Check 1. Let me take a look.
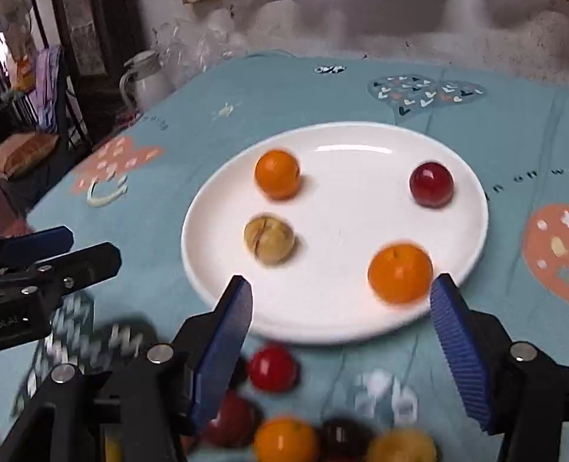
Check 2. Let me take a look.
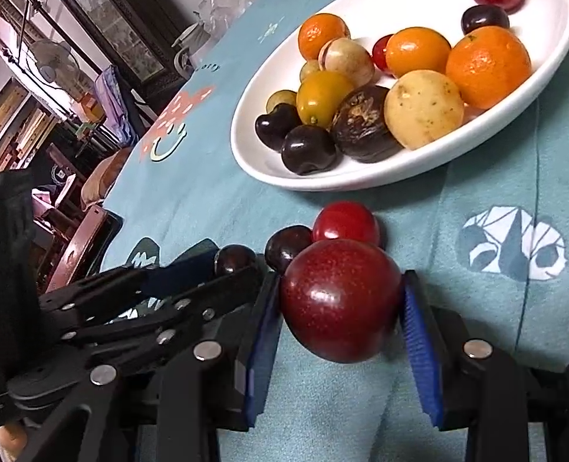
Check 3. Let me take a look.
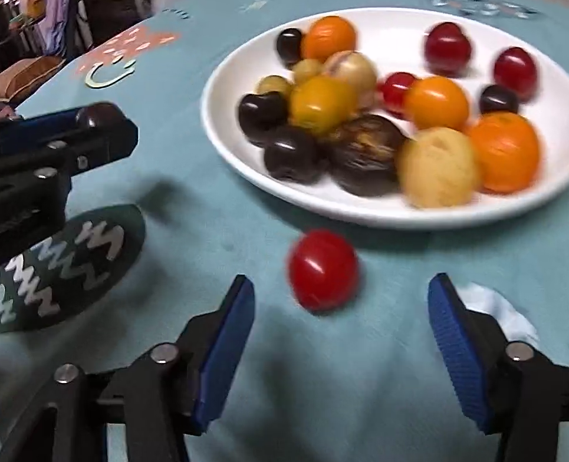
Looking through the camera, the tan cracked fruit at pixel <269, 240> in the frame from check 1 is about 28.1 cm away.
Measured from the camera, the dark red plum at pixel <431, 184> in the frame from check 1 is 28.3 cm away.
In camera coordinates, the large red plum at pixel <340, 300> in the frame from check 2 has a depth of 10.4 cm.
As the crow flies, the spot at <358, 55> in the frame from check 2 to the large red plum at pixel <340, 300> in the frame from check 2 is 17.5 cm.
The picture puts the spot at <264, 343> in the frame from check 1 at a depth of 25.4 cm.
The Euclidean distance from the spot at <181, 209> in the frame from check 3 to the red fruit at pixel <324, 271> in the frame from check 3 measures 10.2 cm.
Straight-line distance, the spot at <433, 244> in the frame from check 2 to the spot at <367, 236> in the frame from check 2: 2.9 cm.
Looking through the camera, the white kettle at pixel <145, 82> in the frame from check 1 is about 95.8 cm away.
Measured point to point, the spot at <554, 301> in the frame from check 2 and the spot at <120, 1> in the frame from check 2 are 168.4 cm apart.
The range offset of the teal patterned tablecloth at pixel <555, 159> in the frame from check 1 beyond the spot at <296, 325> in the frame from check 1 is 4.9 cm.
